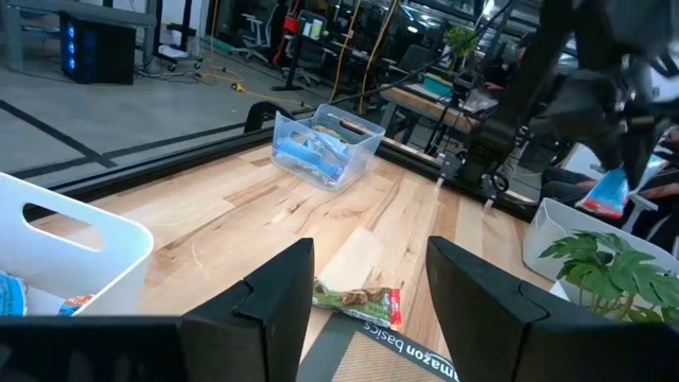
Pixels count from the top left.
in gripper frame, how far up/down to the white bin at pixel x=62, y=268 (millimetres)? Down by 71 mm.
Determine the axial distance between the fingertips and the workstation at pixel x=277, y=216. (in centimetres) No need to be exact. About 30 cm.
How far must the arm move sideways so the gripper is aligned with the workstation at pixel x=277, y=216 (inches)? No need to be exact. Left by 4 in.
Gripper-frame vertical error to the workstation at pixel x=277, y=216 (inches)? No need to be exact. Down by 5 in.
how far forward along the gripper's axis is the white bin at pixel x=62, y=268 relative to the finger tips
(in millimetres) About 102 mm.
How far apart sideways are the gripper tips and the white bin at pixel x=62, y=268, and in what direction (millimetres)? Left by 201 mm.
